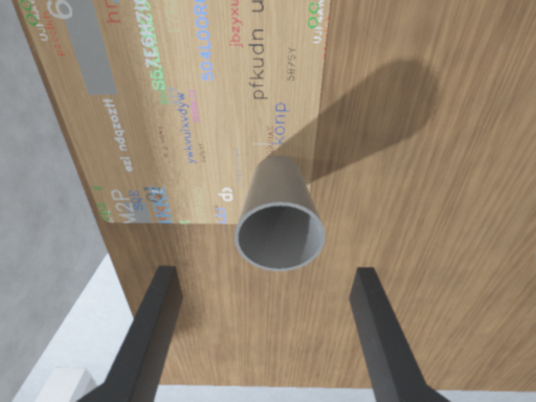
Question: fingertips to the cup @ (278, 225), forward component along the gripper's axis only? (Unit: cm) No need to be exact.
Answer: Still 16 cm.

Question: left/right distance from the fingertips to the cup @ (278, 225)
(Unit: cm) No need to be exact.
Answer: It comes to 1 cm to the right.

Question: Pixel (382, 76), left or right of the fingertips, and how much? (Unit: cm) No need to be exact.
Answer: From here, 11 cm to the right.

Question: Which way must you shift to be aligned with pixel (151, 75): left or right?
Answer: Left, as far as I can tell.

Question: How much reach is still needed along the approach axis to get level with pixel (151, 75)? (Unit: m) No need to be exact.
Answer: About 0.22 m along the axis.

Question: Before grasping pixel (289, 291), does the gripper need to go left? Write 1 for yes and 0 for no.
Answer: 0

